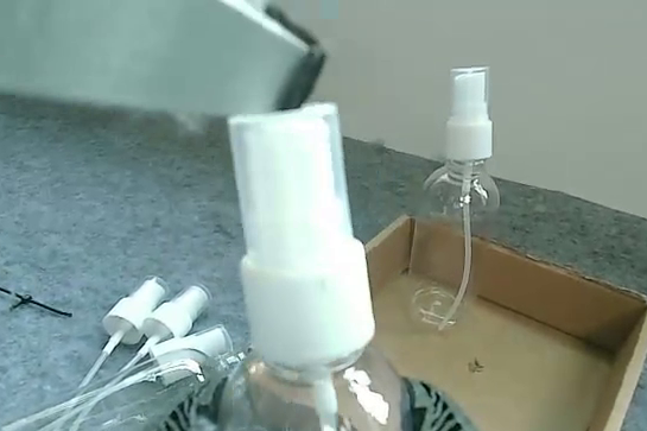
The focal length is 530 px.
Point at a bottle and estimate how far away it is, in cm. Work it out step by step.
Location: (460, 195)
Endpoints: (424, 189), (498, 207)
Size in the image = √((498 − 424)² + (207 − 189)²) = 76 px
Physical size ≈ 3.9 cm
Depth = focal length × physical size ÷ size in the image = 530 × 3.9 ÷ 76 = 27.2 cm
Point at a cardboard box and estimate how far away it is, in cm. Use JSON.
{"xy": [541, 356], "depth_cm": 30.3}
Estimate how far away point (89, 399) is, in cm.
27.5
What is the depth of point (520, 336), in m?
0.314
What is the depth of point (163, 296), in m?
0.333
